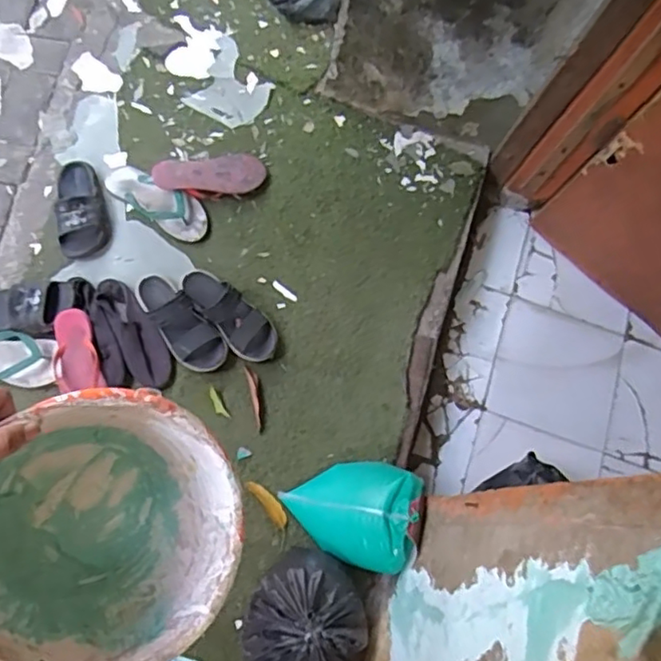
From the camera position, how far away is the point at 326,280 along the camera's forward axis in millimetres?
1382

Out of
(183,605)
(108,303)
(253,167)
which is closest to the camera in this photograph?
(183,605)

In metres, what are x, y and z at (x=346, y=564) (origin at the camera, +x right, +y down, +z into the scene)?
(0.030, 0.444, 1.165)

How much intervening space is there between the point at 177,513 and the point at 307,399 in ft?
2.19

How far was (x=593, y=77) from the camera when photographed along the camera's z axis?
121.3 centimetres

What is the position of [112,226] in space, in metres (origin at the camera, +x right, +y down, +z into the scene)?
(-0.475, -0.227, 1.336)

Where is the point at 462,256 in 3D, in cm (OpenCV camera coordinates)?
(32.0, -17.9, 148.7)

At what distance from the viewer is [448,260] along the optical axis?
1.45 metres

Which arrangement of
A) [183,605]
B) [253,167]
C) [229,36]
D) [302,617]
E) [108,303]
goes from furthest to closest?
[229,36] → [253,167] → [108,303] → [302,617] → [183,605]

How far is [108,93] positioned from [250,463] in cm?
95.2

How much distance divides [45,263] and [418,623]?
3.372 feet

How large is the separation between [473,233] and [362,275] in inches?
14.39

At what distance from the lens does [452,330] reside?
4.912 feet

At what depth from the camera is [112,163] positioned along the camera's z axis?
141.9cm

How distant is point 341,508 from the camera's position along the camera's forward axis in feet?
3.77

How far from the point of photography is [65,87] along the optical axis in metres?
1.50

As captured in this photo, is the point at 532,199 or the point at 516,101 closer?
the point at 516,101

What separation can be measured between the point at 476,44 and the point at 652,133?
1.292ft

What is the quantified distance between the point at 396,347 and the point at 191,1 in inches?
42.75

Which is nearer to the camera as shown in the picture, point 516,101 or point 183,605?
point 183,605

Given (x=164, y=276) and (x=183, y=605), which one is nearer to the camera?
(x=183, y=605)

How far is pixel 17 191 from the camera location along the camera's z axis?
1402 mm

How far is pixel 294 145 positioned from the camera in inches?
58.33
